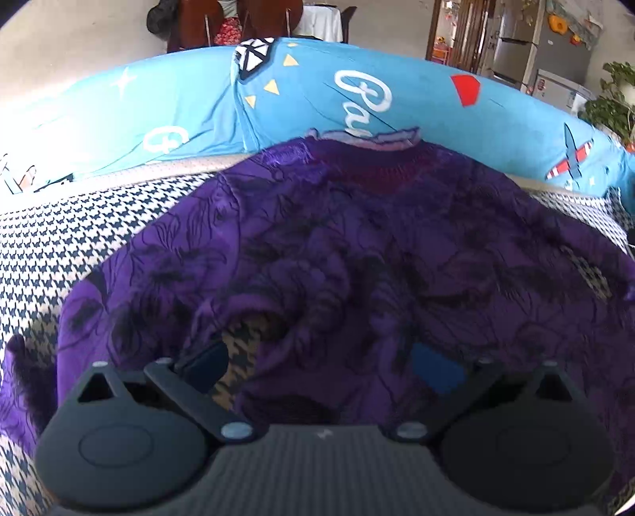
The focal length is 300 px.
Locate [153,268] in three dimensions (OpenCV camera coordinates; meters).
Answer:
(-0.148, -0.005, 0.226)

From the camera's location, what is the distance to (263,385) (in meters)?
0.176

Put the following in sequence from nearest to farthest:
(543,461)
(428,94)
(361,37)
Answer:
(543,461) → (428,94) → (361,37)

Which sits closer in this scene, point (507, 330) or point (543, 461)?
point (543, 461)

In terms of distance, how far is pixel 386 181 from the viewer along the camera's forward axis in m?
0.349

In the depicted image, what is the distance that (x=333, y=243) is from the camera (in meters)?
0.238

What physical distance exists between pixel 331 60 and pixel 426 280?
1.059 ft

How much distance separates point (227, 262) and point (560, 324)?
0.318 m

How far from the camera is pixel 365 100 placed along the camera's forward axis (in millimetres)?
363

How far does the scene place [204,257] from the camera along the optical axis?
24.9 cm

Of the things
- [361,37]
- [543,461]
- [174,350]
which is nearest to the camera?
[543,461]

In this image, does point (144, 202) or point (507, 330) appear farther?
point (144, 202)

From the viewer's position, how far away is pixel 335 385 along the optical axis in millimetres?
177

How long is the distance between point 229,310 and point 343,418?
0.355ft

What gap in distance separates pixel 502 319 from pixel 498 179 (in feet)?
0.702

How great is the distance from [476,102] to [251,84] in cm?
34.9

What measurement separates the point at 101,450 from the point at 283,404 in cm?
13.1

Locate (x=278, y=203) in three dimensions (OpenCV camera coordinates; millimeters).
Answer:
(-47, -74, 297)

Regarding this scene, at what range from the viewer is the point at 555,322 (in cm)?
21.6

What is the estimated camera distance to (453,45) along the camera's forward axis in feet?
10.578

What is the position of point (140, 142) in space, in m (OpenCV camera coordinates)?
(-0.273, -0.196, 0.346)

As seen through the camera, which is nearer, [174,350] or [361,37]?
[174,350]

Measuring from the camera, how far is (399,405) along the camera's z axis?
14.5 cm
